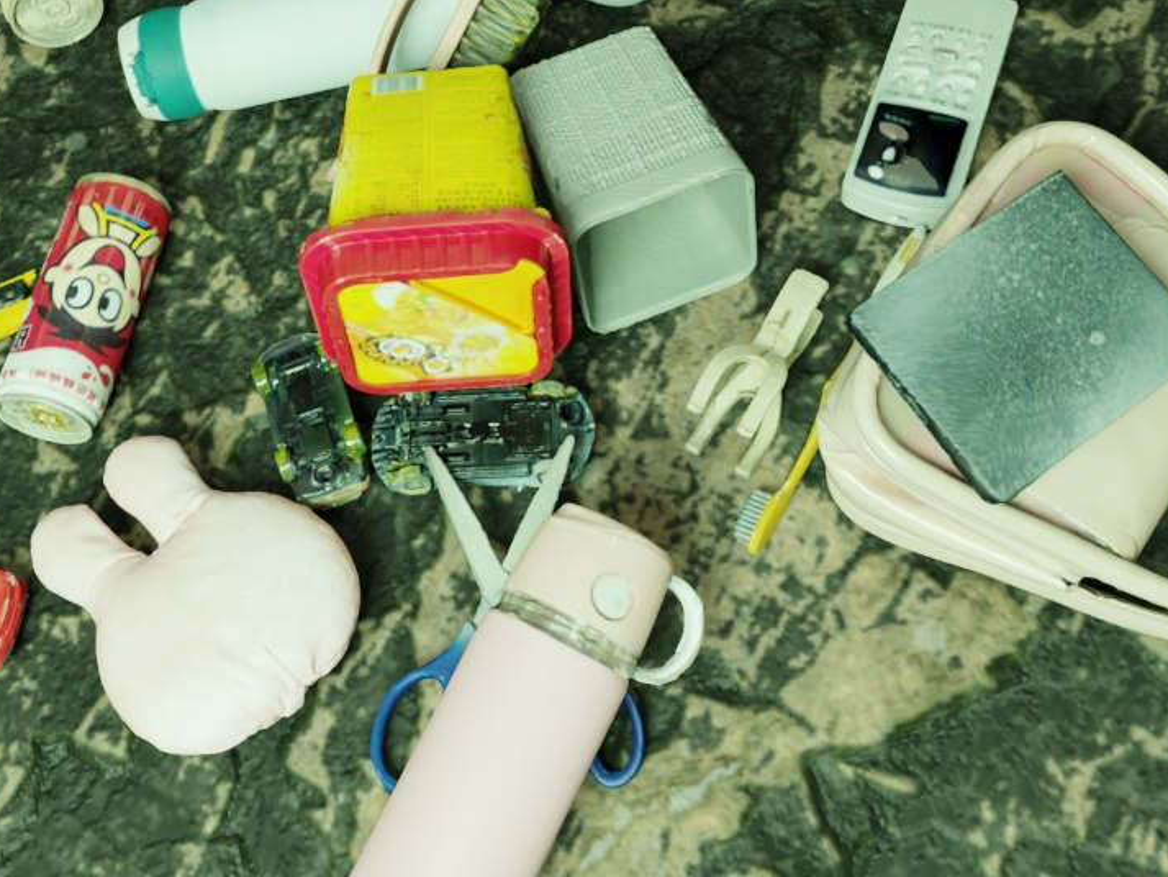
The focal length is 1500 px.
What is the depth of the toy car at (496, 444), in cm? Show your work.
Edges: (369, 451), (595, 428)
Actual size ≈ 10.6 cm
Size in the image = √((595 - 369)² + (451 - 428)²) = 227 px
Distance from the camera = focal length · actual size / size in the image = 1500 · 10.6 / 227 = 70.0 cm
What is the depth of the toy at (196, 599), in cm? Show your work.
Edges: (113, 448), (327, 674)
Actual size ≈ 14.0 cm
Size in the image = √((327 - 113)² + (674 - 448)²) = 311 px
Distance from the camera = focal length · actual size / size in the image = 1500 · 14.0 / 311 = 67.5 cm
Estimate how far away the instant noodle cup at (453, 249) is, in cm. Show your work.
Edges: (436, 69), (436, 390)
Actual size ≈ 14.7 cm
Size in the image = 390 - 69 = 321 px
Distance from the camera = focal length · actual size / size in the image = 1500 · 14.7 / 321 = 68.7 cm
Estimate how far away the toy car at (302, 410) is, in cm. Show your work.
Edges: (282, 340), (337, 506)
Actual size ≈ 8.4 cm
Size in the image = √((337 - 282)² + (506 - 340)²) = 175 px
Distance from the camera = focal length · actual size / size in the image = 1500 · 8.4 / 175 = 72.0 cm
